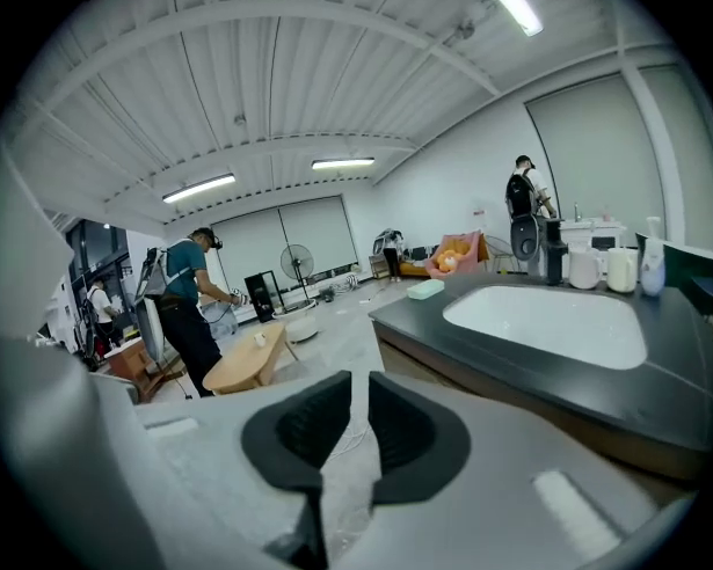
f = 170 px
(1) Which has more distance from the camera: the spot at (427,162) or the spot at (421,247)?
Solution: It's the spot at (421,247).
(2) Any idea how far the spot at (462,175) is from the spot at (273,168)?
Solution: Straight line: 3.47 m.
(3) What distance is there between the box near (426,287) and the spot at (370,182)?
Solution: Roughly 5.15 m in a straight line.
